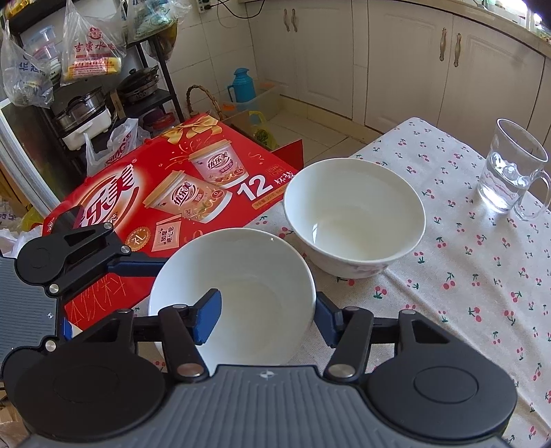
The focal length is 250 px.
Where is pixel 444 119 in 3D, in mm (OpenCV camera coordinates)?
(737, -488, 791)

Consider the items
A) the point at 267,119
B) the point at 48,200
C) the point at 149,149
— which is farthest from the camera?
the point at 267,119

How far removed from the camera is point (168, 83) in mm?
947

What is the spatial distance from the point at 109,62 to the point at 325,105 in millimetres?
1135

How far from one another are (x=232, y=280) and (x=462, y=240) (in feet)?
0.76

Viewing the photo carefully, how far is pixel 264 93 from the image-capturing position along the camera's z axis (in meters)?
1.38

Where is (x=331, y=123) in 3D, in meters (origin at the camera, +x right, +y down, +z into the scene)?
(0.371, -0.656, 1.351)

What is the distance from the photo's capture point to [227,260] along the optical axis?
0.577ft

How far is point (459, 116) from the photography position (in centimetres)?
72.1

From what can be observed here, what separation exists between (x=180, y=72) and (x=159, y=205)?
4.381ft

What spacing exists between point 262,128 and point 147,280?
1.16 m

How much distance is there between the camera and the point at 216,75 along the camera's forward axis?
53.92 inches

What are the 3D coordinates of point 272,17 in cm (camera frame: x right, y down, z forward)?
(3.5, -126.0, 107.4)

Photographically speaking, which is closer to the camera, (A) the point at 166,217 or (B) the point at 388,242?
(B) the point at 388,242

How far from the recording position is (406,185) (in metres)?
0.19

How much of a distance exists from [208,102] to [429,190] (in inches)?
58.94

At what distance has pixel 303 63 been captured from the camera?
1.20m

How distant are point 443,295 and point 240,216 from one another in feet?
0.77

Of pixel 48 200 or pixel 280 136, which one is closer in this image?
pixel 48 200

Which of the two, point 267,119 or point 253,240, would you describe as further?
point 267,119

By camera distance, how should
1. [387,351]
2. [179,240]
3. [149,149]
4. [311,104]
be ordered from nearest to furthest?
[387,351] → [179,240] → [149,149] → [311,104]

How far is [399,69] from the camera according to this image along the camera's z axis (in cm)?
80.6

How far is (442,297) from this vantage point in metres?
0.18
